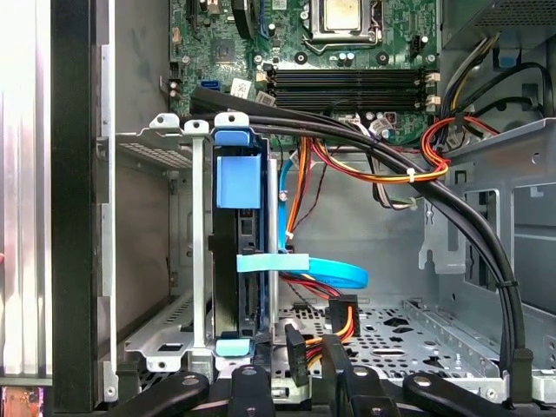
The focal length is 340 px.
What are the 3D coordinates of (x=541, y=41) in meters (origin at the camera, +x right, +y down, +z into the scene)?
(0.240, -0.156, 0.310)

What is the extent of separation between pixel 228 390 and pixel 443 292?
261 mm

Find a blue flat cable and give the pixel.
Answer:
(335, 272)

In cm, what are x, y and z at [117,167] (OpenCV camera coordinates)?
(-10.1, -2.9, 21.5)

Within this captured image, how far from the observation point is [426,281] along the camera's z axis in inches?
12.90

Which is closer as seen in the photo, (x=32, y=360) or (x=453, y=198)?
(x=453, y=198)

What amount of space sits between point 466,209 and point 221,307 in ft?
0.525

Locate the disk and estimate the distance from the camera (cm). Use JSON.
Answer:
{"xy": [224, 295], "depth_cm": 17.8}

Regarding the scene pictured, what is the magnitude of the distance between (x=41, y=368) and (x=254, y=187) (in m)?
0.319

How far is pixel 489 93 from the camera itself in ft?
1.046

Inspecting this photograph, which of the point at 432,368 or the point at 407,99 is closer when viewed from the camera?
the point at 432,368

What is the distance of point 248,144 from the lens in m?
0.173

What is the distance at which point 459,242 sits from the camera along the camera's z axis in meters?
0.268

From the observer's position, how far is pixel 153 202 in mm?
282

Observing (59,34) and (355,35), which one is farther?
(355,35)

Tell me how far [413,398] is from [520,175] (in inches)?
6.56

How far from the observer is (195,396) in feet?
0.313

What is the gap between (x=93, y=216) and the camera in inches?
6.25

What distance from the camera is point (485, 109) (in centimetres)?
31.7
